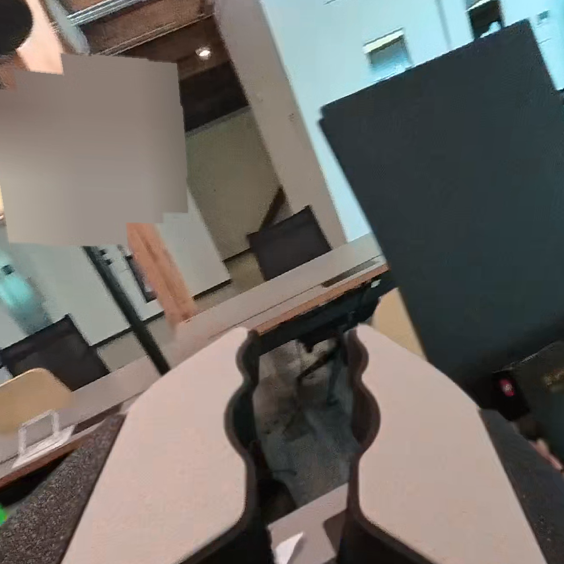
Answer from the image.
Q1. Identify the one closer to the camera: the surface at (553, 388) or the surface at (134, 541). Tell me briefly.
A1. Looks like the surface at (134, 541).

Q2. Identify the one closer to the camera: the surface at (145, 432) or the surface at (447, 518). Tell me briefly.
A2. Looks like the surface at (447, 518).

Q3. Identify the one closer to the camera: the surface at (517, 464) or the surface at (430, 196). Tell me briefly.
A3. Looks like the surface at (517, 464).

